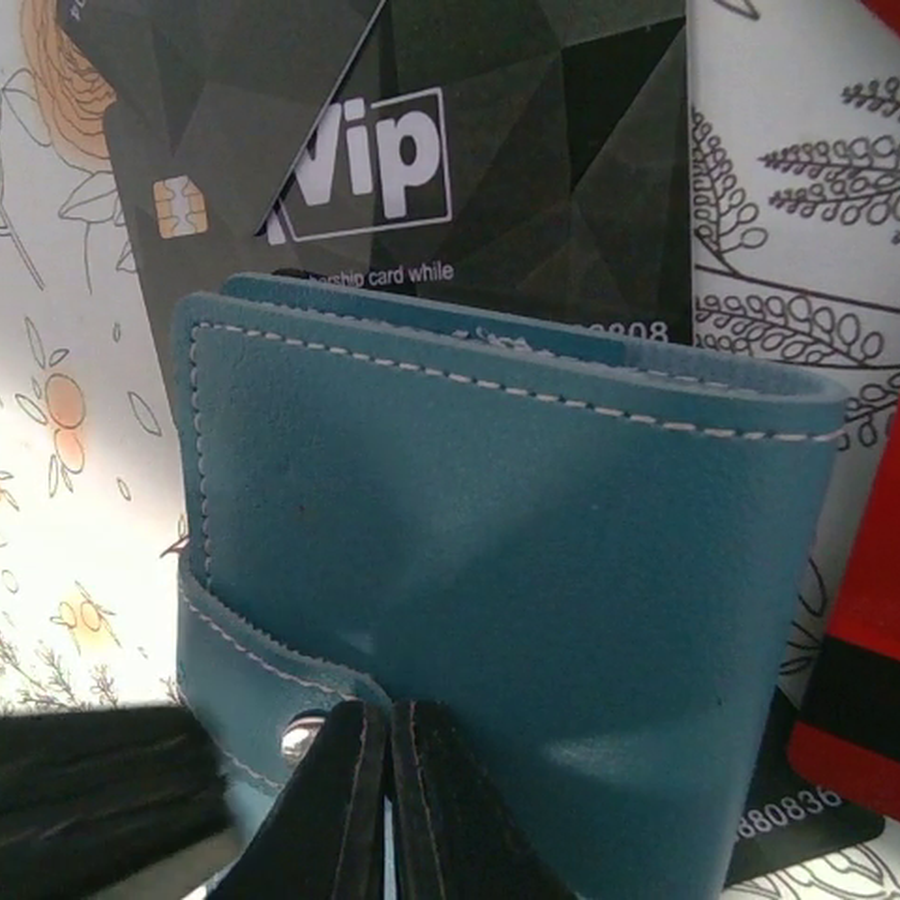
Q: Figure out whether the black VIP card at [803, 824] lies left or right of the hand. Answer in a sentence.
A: The black VIP card at [803, 824] lies to the gripper's right.
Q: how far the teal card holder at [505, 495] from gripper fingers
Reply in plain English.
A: Straight-line range from the fingertips to the teal card holder at [505, 495]: 36 mm.
